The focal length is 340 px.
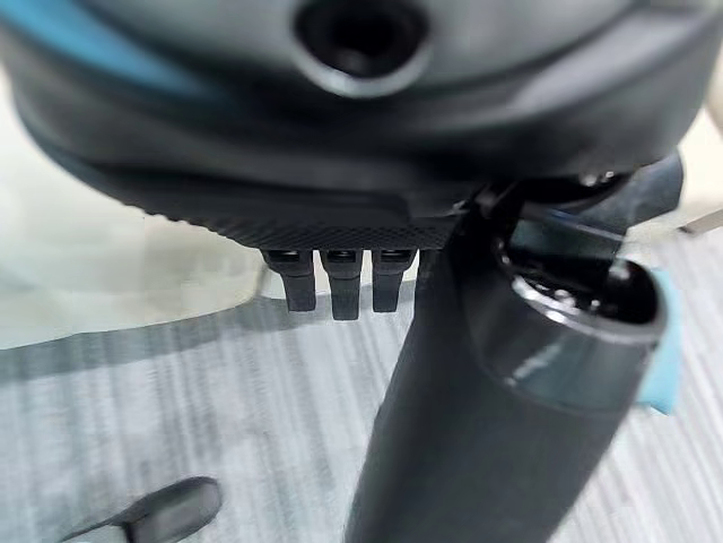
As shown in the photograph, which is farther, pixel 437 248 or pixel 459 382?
pixel 437 248

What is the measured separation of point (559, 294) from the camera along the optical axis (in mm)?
63

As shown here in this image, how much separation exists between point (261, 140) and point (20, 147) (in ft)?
0.84

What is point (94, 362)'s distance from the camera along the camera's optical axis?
544mm

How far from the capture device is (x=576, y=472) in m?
0.07

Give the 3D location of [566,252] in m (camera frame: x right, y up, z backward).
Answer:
(0.035, 0.006, -0.063)

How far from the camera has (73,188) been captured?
24.3 centimetres

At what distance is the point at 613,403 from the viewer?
6.3cm

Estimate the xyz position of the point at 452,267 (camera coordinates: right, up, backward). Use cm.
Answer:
(1.6, 0.4, -7.1)

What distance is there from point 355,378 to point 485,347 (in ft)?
2.17

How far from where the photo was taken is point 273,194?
64mm

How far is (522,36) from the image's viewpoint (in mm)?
42

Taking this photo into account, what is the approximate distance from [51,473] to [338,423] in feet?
1.43

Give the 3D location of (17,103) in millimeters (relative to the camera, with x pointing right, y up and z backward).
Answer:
(-55, 28, -51)

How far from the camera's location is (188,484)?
0.53 metres

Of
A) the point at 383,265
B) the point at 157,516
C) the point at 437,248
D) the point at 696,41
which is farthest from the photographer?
the point at 157,516

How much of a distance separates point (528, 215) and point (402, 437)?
58 mm

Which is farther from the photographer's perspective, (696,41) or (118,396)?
(118,396)

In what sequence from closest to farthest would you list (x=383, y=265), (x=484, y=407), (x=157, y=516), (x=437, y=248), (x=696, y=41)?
1. (x=696, y=41)
2. (x=484, y=407)
3. (x=437, y=248)
4. (x=383, y=265)
5. (x=157, y=516)

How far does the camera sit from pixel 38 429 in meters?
0.50

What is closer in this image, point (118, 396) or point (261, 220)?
point (261, 220)

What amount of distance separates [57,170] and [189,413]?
0.47 m

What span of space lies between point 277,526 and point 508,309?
68.4cm
